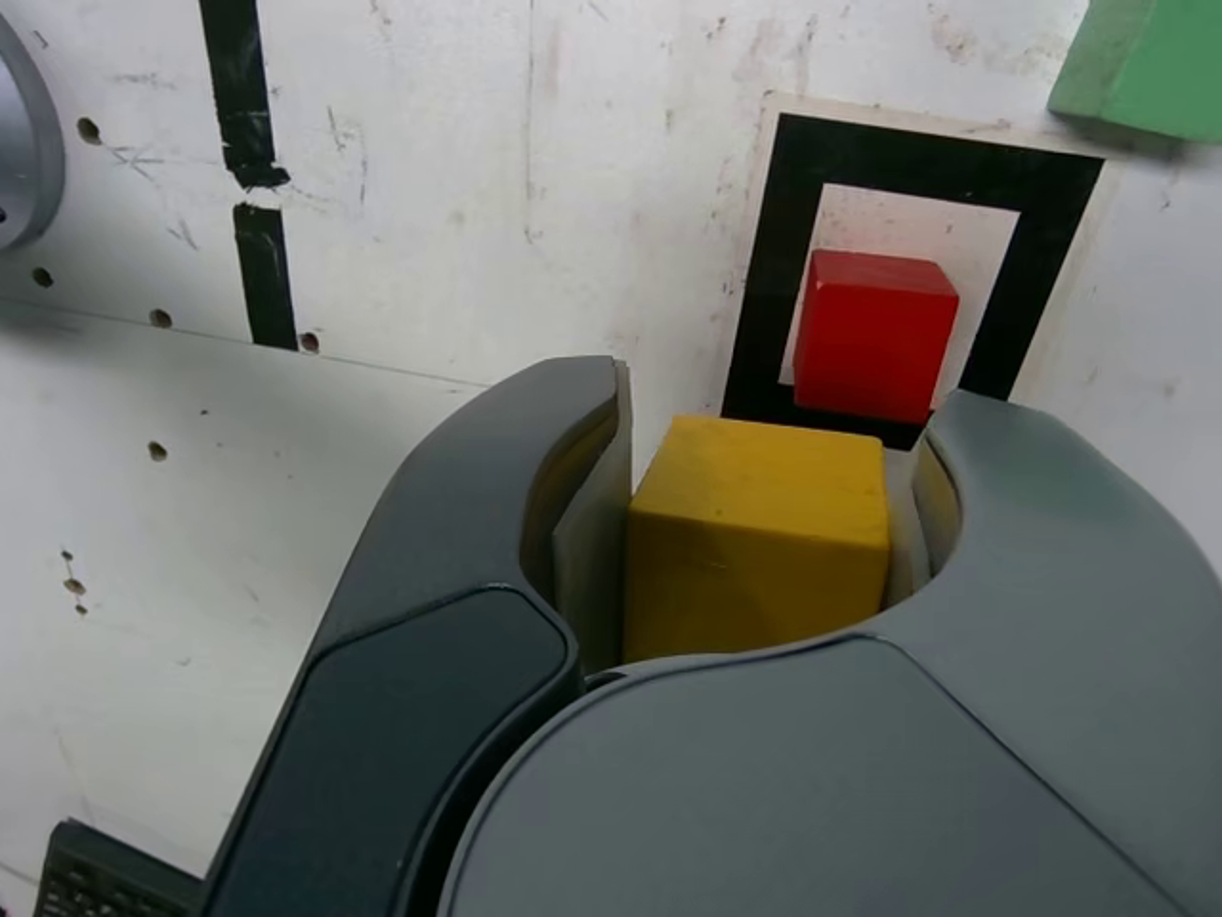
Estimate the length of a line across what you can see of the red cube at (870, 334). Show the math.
Real size ≈ 4.1 cm
Opposite edges: (800, 323), (945, 346)
Apparent size = √((945 - 800)² + (346 - 323)²) = 147 px
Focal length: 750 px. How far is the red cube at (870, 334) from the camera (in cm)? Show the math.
Depth = focal length × real size / apparent size = 750 × 4.1 / 147 = 20.9 cm
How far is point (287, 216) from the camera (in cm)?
27.1
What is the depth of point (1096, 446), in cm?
26.0
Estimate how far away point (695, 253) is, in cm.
25.3
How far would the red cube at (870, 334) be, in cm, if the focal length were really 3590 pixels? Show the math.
Depth = focal length × real size / apparent size = 3590 × 4.1 / 147 = 100.1 cm
